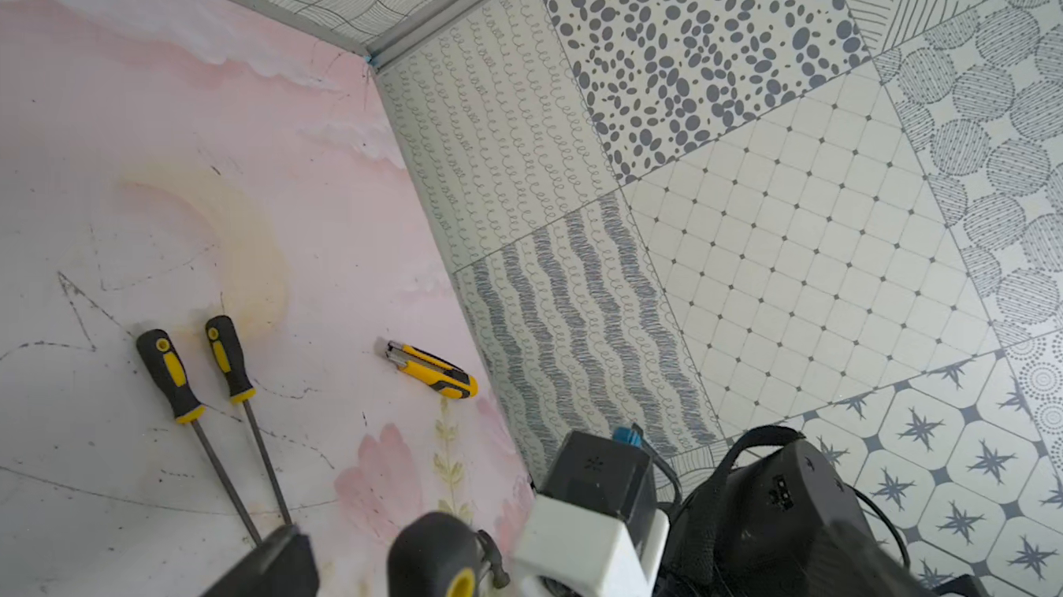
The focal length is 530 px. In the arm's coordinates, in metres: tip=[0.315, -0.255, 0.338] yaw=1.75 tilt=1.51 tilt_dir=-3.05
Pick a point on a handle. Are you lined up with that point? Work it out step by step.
Handle: pixel (435, 553)
Spot straight below the gripper: (458, 594)
Gap right in the image ~ -0.010 m
Gap up in the image ~ 0.002 m
Image right, in the arm's axes = (cos(yaw), sin(yaw)) = (cos(1.75), sin(1.75)) = (-0.178, 0.984)
Image up, in the arm's axes = (-sin(yaw), cos(yaw)) = (-0.984, -0.178)
Move = gap right * image right + gap up * image up = -0.010 * (-0.178, 0.984) + 0.002 * (-0.984, -0.178) = (0.000, -0.010) m
Target = tip + move = (0.315, -0.255) + (0.000, -0.010) = (0.315, -0.265) m
Distance to move = sqrt(0.000**2 + (-0.010)**2) = 0.010 m
Lined up (within 0.02 m)? 0.010 < 0.02, so yes
